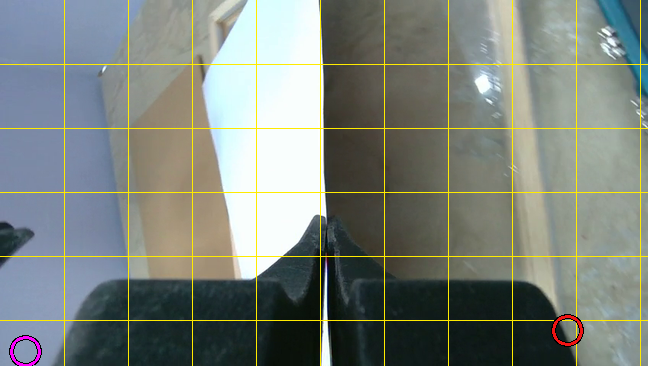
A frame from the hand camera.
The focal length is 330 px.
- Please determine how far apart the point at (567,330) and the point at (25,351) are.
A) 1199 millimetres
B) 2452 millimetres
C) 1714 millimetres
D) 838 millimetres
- D
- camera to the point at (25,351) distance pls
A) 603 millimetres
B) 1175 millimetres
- A
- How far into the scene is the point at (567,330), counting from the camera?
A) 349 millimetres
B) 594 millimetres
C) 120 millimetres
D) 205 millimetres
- D
